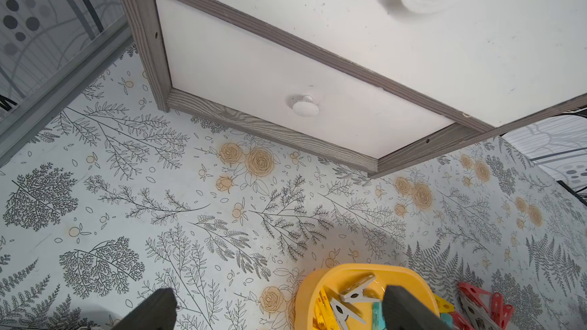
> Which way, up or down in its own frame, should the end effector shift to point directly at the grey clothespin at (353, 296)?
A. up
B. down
B. down
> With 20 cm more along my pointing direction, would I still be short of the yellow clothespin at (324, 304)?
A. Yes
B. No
B. No
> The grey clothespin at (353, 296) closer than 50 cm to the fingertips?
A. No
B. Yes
B. Yes
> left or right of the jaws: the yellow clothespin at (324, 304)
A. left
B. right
B. right
